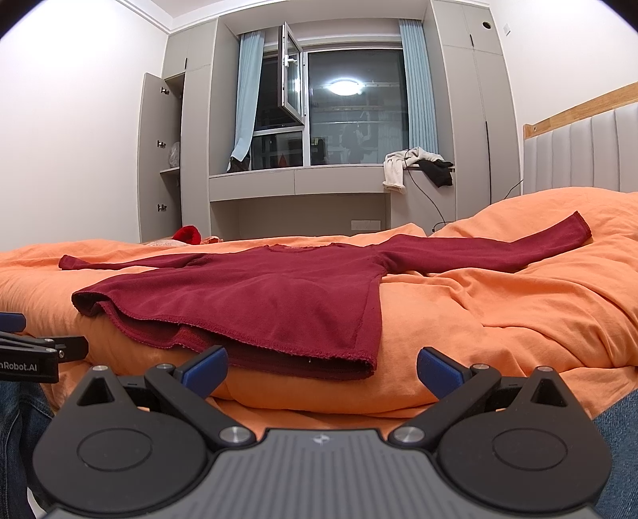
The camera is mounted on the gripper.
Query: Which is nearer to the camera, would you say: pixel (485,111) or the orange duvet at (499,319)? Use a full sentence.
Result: Of pixel (485,111) and the orange duvet at (499,319), nearest the camera position is the orange duvet at (499,319).
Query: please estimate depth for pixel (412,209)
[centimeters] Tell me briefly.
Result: The depth of pixel (412,209) is 200.2 cm.
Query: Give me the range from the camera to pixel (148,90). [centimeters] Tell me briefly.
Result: Pixel (148,90) is at a depth of 181.6 cm.
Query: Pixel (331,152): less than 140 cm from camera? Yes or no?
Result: No.
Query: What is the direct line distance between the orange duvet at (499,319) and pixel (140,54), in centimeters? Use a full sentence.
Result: Going straight from the orange duvet at (499,319) to pixel (140,54) covers 289.6 cm.
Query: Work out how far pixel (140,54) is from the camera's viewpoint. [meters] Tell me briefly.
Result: The z-distance from the camera to pixel (140,54) is 1.593 m.
